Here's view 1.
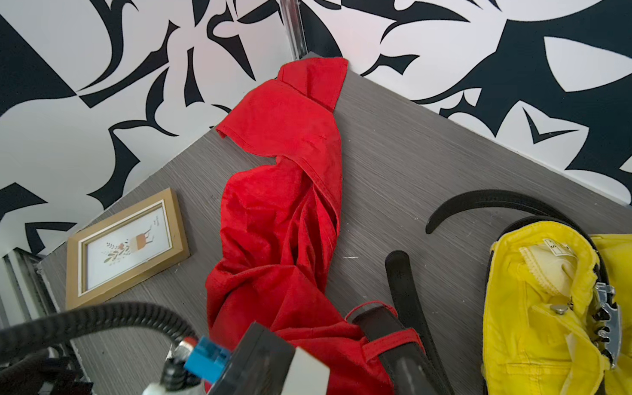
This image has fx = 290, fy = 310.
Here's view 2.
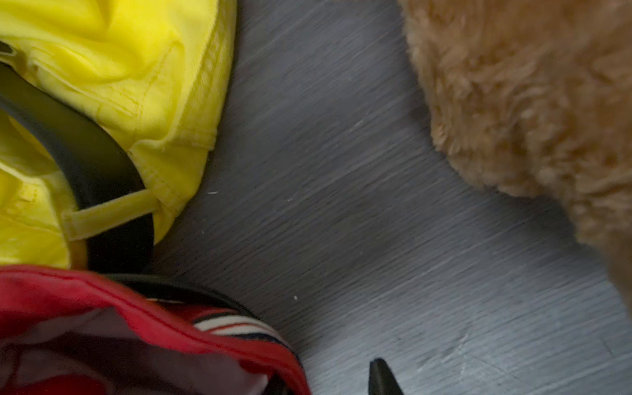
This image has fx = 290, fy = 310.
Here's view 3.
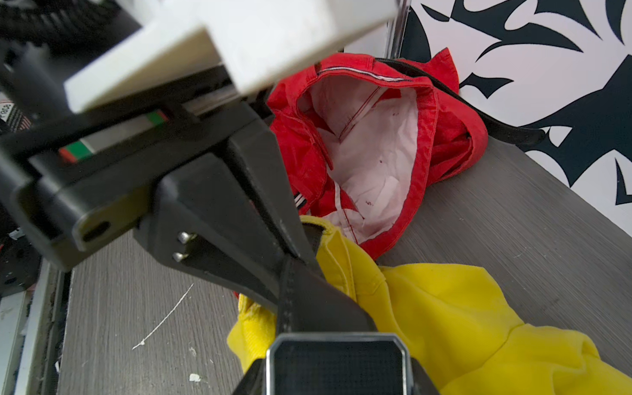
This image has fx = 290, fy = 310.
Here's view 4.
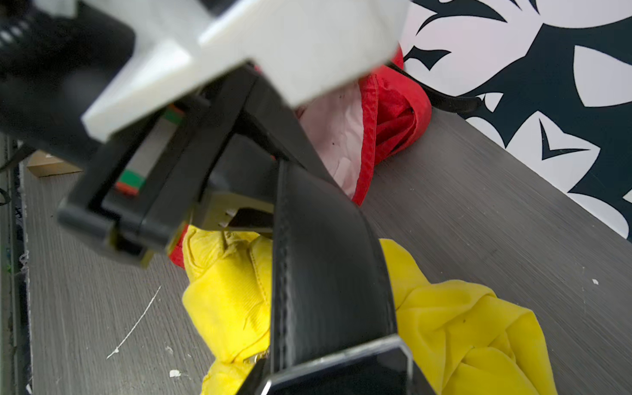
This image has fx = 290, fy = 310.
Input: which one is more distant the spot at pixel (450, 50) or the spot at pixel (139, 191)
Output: The spot at pixel (450, 50), I'd say.
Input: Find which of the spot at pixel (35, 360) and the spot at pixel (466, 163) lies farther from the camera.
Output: Looks like the spot at pixel (466, 163).
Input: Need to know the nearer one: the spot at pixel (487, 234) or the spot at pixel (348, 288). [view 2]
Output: Going with the spot at pixel (487, 234).
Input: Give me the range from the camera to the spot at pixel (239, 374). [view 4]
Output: The camera is 16.1cm from the spot at pixel (239, 374).
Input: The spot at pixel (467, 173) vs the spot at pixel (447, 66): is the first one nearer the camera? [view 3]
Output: yes
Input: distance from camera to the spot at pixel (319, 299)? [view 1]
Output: Around 39.1cm.
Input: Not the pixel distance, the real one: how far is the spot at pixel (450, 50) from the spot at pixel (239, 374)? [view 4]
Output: I get 61.3cm.
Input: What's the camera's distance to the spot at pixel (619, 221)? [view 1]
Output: Depth: 38.9cm.
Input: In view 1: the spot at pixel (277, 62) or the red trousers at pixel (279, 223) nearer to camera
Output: Should be the red trousers at pixel (279, 223).
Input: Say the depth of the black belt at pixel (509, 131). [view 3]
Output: Depth: 52.2cm.
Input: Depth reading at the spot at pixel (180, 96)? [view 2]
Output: About 17.0cm from the camera.
